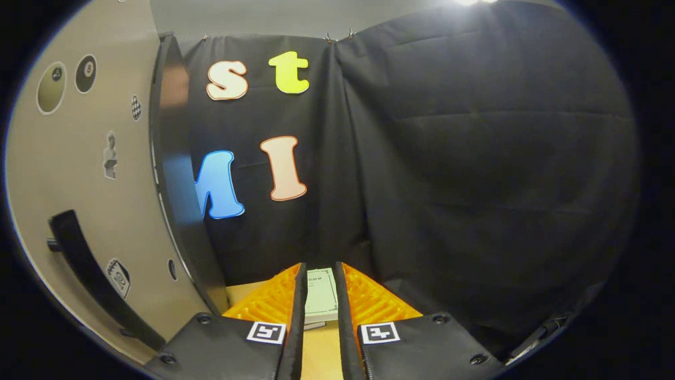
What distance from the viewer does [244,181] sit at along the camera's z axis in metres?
0.809

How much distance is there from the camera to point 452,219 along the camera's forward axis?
0.683 metres

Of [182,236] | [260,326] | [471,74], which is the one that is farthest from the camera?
[471,74]

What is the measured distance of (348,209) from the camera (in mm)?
962

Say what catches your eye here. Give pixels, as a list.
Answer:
- light wooden table (314,365)

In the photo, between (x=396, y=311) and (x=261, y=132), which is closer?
(x=396, y=311)

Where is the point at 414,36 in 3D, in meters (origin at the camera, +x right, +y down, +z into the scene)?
(0.335, -0.702, 0.613)

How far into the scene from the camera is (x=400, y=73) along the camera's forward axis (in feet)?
2.317

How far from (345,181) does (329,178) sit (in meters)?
0.074

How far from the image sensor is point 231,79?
2.342ft

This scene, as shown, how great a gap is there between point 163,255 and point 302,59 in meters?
1.079

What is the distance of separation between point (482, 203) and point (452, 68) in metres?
0.544

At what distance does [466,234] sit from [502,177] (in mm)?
258

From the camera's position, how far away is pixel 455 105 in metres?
0.598

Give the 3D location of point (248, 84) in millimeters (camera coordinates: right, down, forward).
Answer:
(-383, -521, 762)

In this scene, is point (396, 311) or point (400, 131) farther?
point (400, 131)

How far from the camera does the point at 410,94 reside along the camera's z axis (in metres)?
0.704

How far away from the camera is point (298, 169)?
0.916 metres
